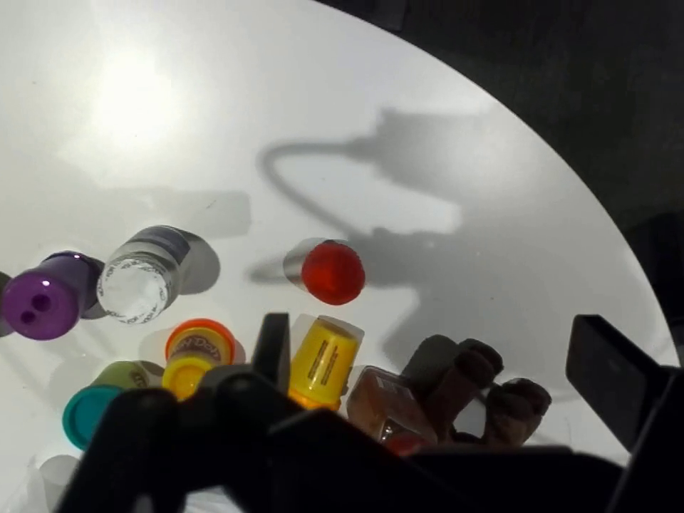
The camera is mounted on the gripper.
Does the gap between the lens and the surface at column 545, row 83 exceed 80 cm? Yes
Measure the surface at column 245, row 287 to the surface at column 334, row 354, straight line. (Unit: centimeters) Roughly 8.4 cm in a straight line.
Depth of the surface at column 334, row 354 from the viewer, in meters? Roughly 0.372 m.
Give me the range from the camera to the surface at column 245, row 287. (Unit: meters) That's 0.392 m.
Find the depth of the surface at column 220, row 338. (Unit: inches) Roughly 15.1 in from the viewpoint.
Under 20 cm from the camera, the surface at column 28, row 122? No
